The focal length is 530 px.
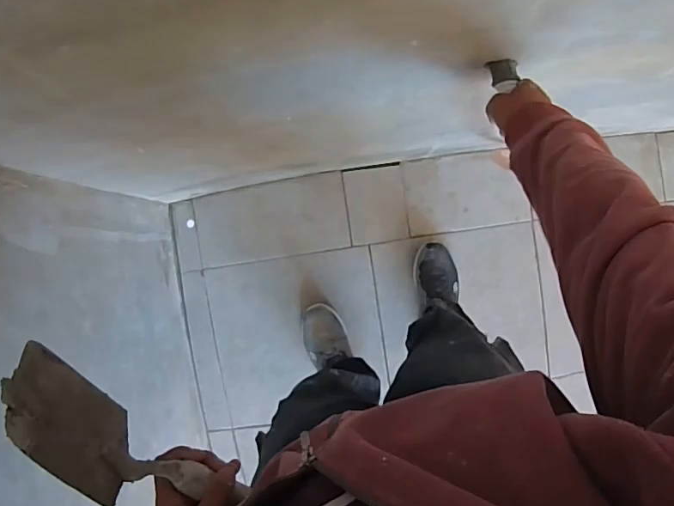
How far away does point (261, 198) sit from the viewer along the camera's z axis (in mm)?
1237

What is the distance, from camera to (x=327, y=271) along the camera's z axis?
124.8cm

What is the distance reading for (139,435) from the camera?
0.869m

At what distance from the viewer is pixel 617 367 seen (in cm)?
22.3

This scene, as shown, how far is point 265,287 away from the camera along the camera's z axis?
125.0 centimetres

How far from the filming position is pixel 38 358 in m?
0.337

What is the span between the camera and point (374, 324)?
4.010 ft

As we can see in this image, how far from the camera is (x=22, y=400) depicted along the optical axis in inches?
11.61

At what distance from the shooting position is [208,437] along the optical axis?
1.257 m
